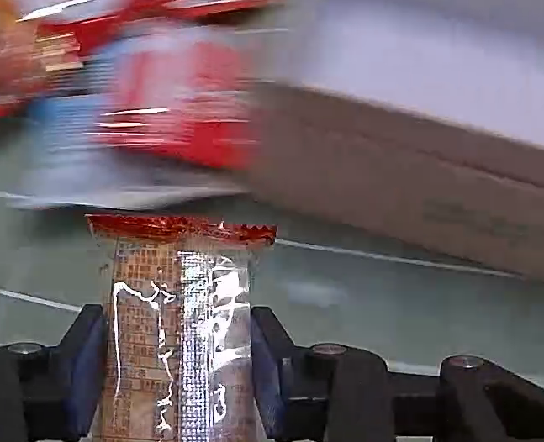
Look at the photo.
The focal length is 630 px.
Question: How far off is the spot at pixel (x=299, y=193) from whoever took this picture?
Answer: Roughly 29.0 centimeters.

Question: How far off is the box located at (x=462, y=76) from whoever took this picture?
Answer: Roughly 35.2 centimeters.

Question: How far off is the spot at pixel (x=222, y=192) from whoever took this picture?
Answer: Roughly 30.7 centimeters.

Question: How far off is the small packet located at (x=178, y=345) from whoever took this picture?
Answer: Roughly 12.0 centimeters.

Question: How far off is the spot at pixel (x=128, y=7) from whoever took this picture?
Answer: Roughly 38.1 centimeters.

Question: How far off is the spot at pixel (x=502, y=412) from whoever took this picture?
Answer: Roughly 8.5 centimeters.

